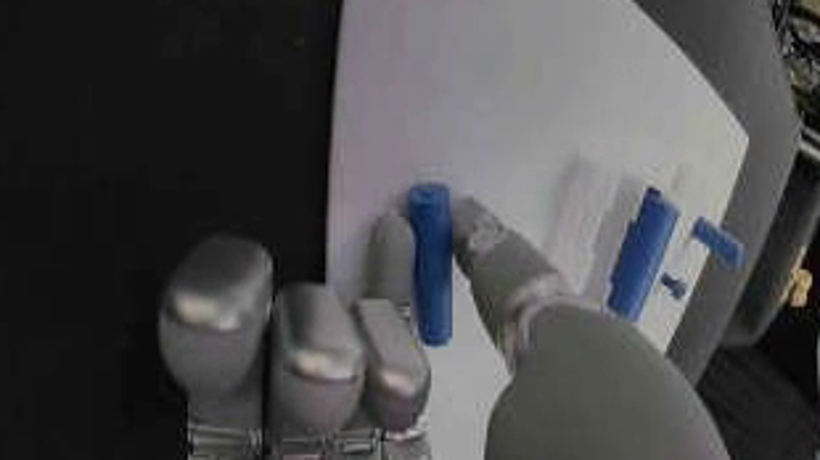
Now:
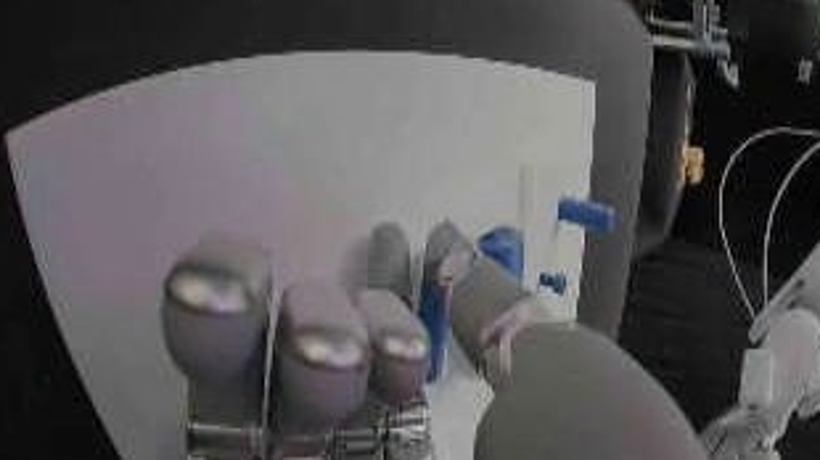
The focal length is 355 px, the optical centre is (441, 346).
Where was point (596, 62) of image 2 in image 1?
[754, 119]
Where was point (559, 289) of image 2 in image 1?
[676, 294]
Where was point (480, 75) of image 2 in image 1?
[673, 59]
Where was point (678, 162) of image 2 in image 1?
[787, 276]
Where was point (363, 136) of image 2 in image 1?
[587, 40]
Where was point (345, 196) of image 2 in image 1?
[561, 77]
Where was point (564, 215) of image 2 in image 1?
[697, 232]
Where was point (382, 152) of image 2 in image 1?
[595, 63]
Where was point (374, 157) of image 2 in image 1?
[589, 63]
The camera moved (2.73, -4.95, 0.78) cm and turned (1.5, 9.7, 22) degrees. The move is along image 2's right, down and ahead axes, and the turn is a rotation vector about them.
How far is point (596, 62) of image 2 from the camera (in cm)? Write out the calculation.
Match in image 1: (754, 119)
Lens distortion: too large to triangulate
Depth by eye ≈ 29.0 cm
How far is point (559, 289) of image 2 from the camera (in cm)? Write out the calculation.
Match in image 1: (676, 294)
Lens distortion: too large to triangulate
Depth by eye ≈ 25.4 cm
